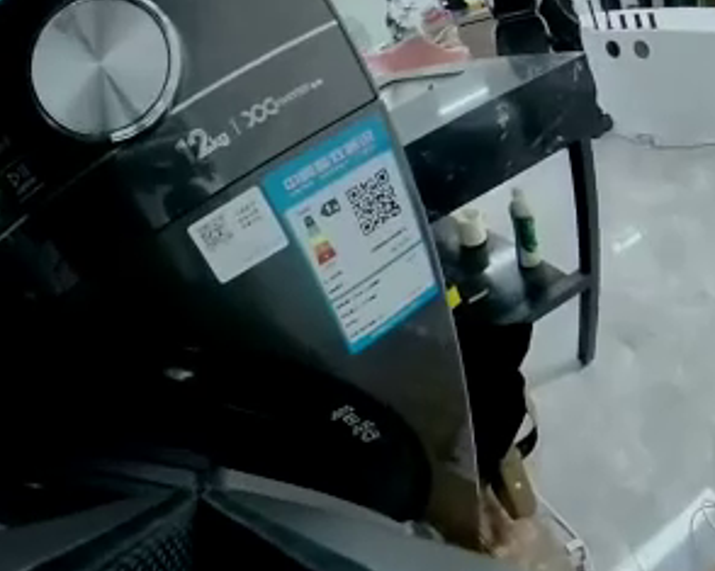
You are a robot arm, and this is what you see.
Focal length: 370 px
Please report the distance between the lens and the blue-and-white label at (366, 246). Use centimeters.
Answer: 19.9
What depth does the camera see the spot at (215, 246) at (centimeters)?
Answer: 16.4
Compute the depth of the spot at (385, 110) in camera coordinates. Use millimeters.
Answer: 182
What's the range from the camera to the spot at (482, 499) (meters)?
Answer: 0.651
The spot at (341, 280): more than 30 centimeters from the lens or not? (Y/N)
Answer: N
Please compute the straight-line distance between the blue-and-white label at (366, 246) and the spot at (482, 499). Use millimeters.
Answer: 649
